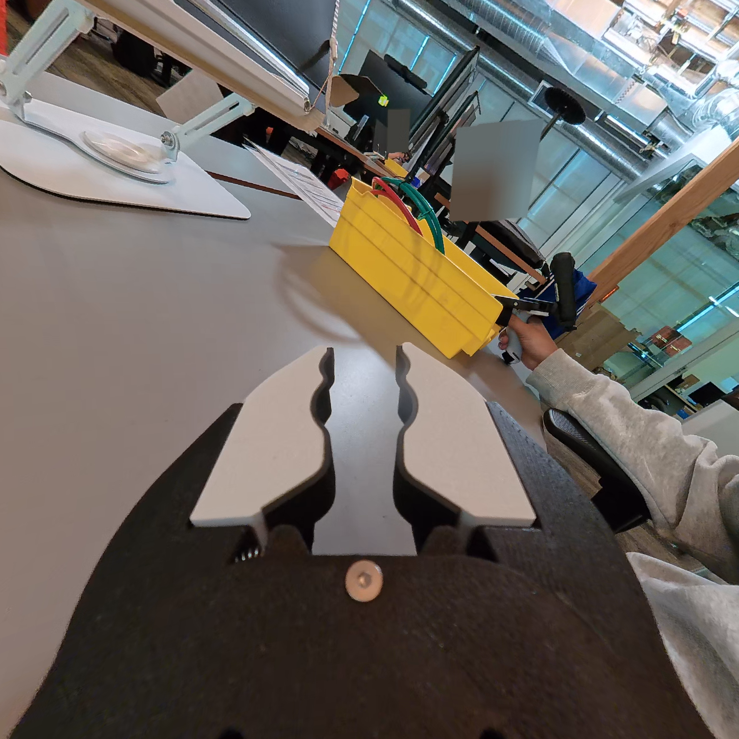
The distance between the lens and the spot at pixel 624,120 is 400.5 centimetres.
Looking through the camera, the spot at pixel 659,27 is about 306.3 centimetres away.
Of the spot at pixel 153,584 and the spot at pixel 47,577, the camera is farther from the spot at pixel 47,577.
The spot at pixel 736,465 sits 35.5 centimetres from the camera.
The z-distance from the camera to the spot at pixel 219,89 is 202.5 centimetres.
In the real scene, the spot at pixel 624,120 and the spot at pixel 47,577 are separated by 613.5 centimetres, point to point.
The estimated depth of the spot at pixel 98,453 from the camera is 13.3 centimetres.
